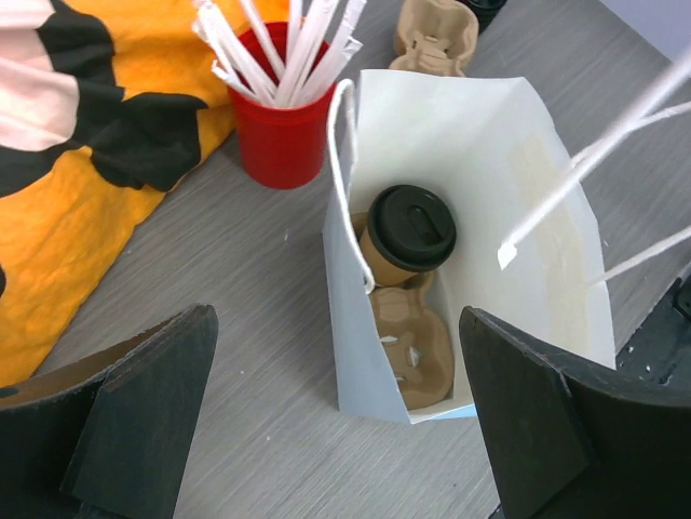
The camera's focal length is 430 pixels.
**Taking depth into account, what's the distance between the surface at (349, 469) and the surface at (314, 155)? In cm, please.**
34.1

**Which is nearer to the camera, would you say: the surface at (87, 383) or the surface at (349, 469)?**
surface at (87, 383)

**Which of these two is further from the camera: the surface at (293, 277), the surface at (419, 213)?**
surface at (293, 277)

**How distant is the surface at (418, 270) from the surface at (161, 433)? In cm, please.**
30.8

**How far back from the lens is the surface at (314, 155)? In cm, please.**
48.1

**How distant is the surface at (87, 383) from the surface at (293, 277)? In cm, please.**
41.5

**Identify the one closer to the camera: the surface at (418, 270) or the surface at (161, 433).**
surface at (161, 433)

